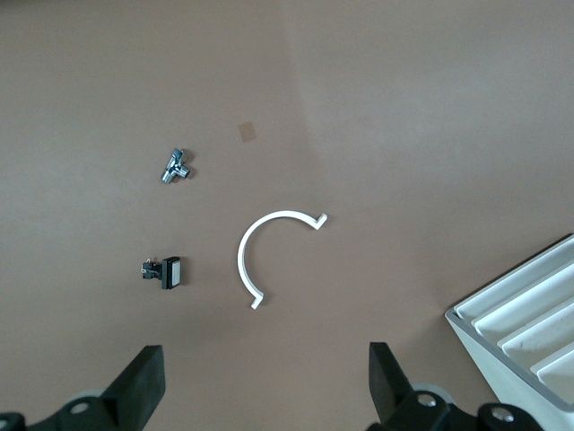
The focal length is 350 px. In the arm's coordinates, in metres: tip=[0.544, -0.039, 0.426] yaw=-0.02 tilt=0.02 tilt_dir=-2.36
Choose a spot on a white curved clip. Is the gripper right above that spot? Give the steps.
White curved clip: at (291, 215)
Where the gripper would land: (287, 230)
Gap right in the picture ≈ 0.007 m
Gap up in the picture ≈ 0.026 m
Picture right, in the arm's axes = (cos(yaw), sin(yaw)) = (cos(-0.02), sin(-0.02)) = (1.000, -0.020)
Picture up, in the arm's axes = (-sin(yaw), cos(yaw)) = (0.020, 1.000)
Move = gap right × picture right + gap up × picture up = 0.007 × (1.000, -0.020) + 0.026 × (0.020, 1.000) = (0.008, 0.026) m
Target = tip + move = (0.544, -0.039) + (0.008, 0.026) = (0.552, -0.013) m
Distance to move = √(0.008² + 0.026²) = 0.027 m
Lined up (within 0.02 m)? 0.027 ≥ 0.02, so no
